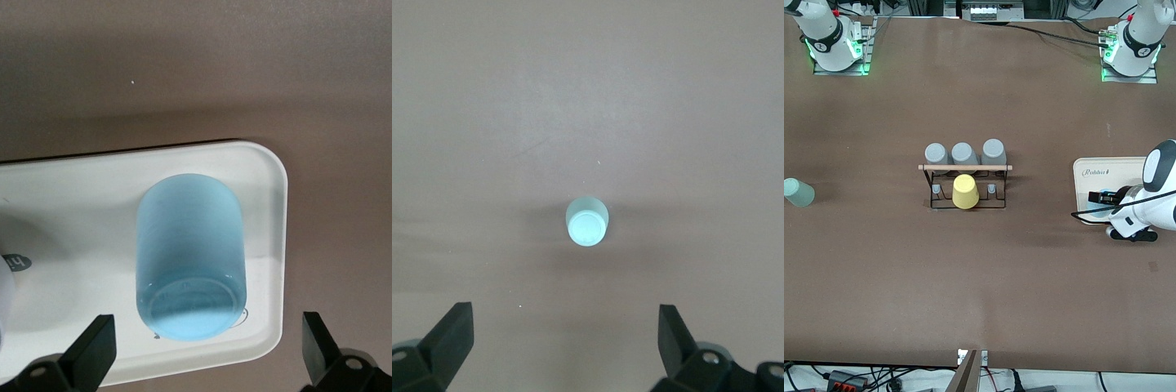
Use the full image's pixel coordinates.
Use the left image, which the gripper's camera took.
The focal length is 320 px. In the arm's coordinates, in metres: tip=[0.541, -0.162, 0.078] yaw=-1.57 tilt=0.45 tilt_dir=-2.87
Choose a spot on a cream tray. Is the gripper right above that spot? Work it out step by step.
Cream tray: at (269, 245)
Spot straight below the gripper: (210, 319)
Error right in the picture ≈ 0.053 m
Error up in the picture ≈ -0.023 m, after correcting for the viewing angle (in raw pixels, the point is above the landing spot)
Picture right, in the arm's axes = (cos(yaw), sin(yaw)) = (cos(-1.57), sin(-1.57)) = (0.001, -1.000)
Picture up, in the arm's axes = (-sin(yaw), cos(yaw)) = (1.000, 0.001)
Move = error right · picture right + error up · picture up = 0.053 · (0.001, -1.000) + (-0.023) · (1.000, 0.001) = (-0.023, -0.053) m
Goal = tip + move = (0.541, -0.162) + (-0.023, -0.053) = (0.518, -0.215) m
Length of the move = √((-0.023)² + (-0.053)²) = 0.058 m
Lined up (within 0.02 m)? 0.058 ≥ 0.02, so no
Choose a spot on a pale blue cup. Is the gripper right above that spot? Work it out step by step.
Pale blue cup: at (191, 273)
Spot straight below the gripper: (210, 319)
Error right in the picture ≈ -0.007 m
Error up in the picture ≈ 0.036 m
Picture right, in the arm's axes = (cos(yaw), sin(yaw)) = (cos(-1.57), sin(-1.57)) = (0.001, -1.000)
Picture up, in the arm's axes = (-sin(yaw), cos(yaw)) = (1.000, 0.001)
Move = error right · picture right + error up · picture up = -0.007 · (0.001, -1.000) + 0.036 · (1.000, 0.001) = (0.036, 0.007) m
Goal = tip + move = (0.541, -0.162) + (0.036, 0.007) = (0.577, -0.155) m
Length of the move = √(0.036² + 0.007²) = 0.037 m
Lined up (within 0.02 m)? 0.037 ≥ 0.02, so no
